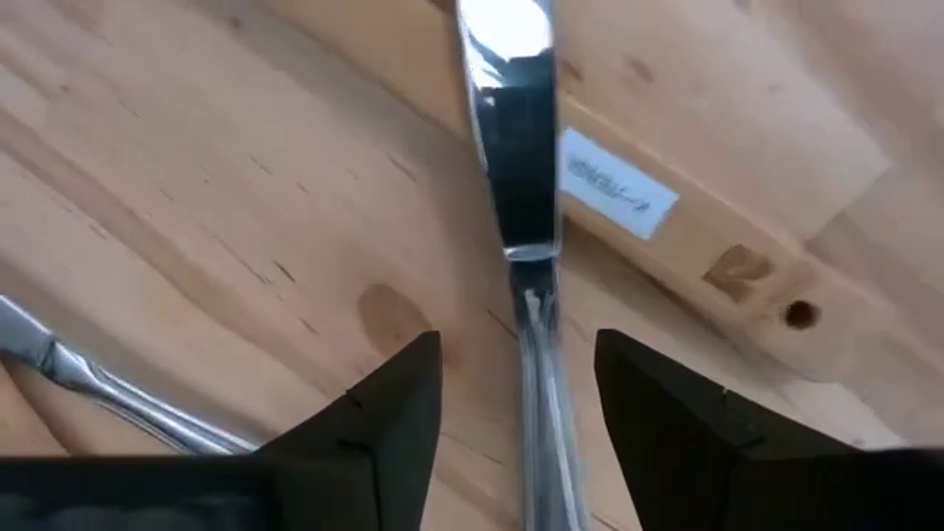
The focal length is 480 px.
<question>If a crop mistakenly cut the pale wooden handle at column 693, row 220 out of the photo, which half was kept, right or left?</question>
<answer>left</answer>
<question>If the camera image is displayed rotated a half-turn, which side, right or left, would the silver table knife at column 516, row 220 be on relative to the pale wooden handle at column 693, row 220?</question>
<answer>right</answer>
